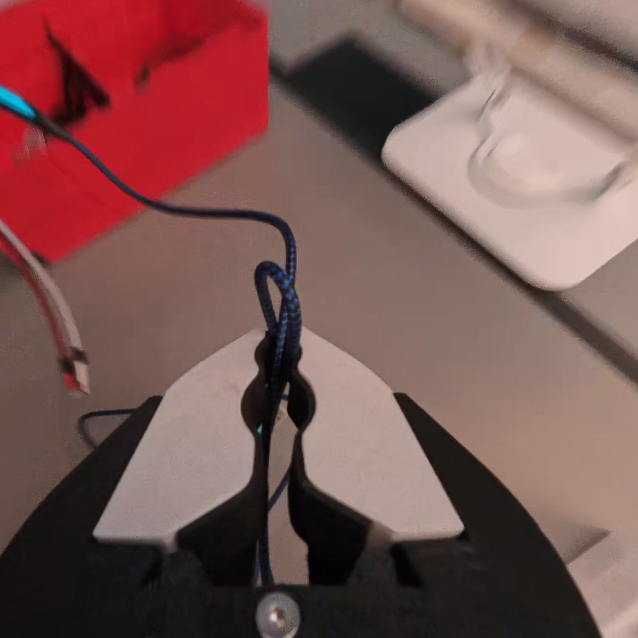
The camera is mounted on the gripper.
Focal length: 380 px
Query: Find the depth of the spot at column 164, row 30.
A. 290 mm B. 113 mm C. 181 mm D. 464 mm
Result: D
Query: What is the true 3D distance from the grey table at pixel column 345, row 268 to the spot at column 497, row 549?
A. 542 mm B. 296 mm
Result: B
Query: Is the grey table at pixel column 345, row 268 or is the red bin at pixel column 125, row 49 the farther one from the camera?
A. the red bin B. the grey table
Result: A
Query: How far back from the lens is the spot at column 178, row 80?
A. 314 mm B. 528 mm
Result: A
